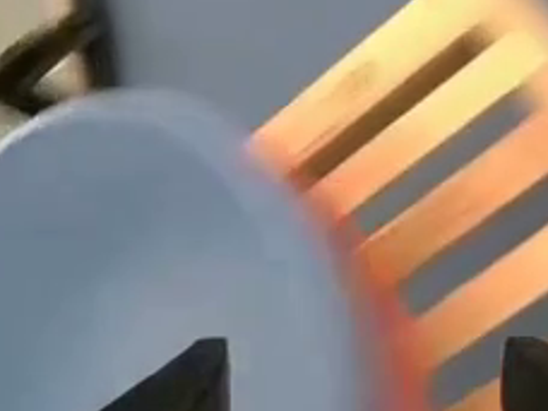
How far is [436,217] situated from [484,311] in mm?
34

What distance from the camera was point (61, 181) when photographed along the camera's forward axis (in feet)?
0.79

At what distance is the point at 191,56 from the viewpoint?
0.52 m

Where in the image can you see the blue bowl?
(121, 328)

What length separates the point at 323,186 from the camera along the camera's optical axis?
0.884 ft

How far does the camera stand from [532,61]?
0.24 meters

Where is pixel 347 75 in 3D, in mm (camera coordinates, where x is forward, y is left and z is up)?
(277, -26, 46)

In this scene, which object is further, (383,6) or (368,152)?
(383,6)

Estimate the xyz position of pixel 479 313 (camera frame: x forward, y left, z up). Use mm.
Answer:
(235, -63, -33)

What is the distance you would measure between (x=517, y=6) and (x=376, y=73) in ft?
0.17

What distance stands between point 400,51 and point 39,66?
1.103 ft

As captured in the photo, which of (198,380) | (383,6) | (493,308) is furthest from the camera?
(383,6)

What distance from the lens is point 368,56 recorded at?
27.4 centimetres

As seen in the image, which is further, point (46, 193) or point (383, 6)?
point (383, 6)

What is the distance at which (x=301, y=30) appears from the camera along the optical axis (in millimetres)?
474

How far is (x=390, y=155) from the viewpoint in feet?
0.85

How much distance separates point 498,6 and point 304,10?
23.4 centimetres

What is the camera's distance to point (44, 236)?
0.832ft
